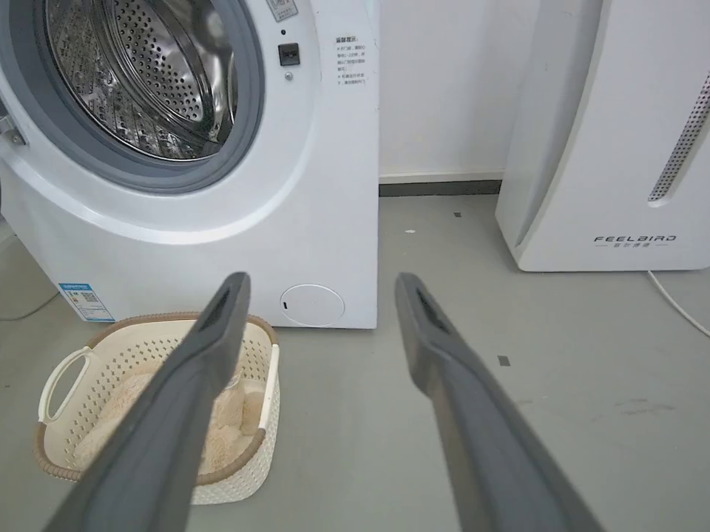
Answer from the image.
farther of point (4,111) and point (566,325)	point (566,325)
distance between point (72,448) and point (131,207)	34.2 cm
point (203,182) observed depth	49.5 cm
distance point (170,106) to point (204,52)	13.5 cm
